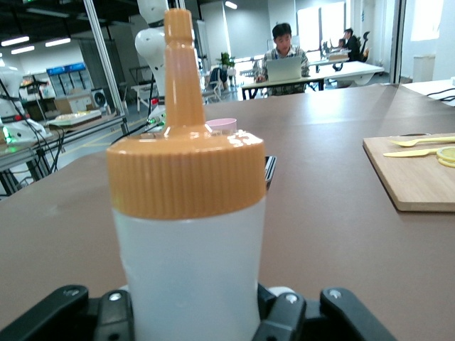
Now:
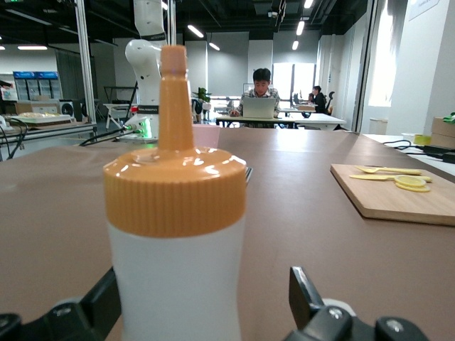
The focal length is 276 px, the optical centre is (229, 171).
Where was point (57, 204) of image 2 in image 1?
[92, 226]
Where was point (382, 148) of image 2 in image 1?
[425, 102]
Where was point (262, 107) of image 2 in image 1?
[288, 67]
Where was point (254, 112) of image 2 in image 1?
[279, 74]
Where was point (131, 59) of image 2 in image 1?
[142, 51]
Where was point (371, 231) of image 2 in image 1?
[406, 230]
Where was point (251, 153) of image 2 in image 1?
[276, 132]
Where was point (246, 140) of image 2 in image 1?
[271, 114]
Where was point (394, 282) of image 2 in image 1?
[431, 303]
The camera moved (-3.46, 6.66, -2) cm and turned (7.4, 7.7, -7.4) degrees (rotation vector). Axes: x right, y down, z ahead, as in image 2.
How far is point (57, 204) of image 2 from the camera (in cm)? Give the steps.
In image 1: (92, 226)
Lens distortion: small
With the camera's turn undone = (92, 226) rotated by (-7.4, -7.7, 7.4) degrees = (27, 247)
Shift in y = 247 − 204 = 43 px
Pixels from centre = 247 − 171 = 76 px
Depth = (focal length × move down − pixels from centre × move ahead) / shift = (276 × 6.66 − 76 × (-2)) / 43 = (1838.16 − (-152)) / 43 = 1990.16 / 43 = 46.3 cm
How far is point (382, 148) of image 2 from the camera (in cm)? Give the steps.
In image 1: (425, 102)
Lens distortion: small
With the camera's turn undone = (425, 102) rotated by (-7.4, -7.7, 7.4) degrees = (375, 164)
Shift in y = 164 − 148 = 16 px
Pixels from centre = 164 − 171 = -7 px
Depth = (focal length × move down − pixels from centre × move ahead) / shift = (276 × 6.66 − (-7) × (-2)) / 16 = (1838.16 − 14) / 16 = 1824.16 / 16 = 114.0 cm
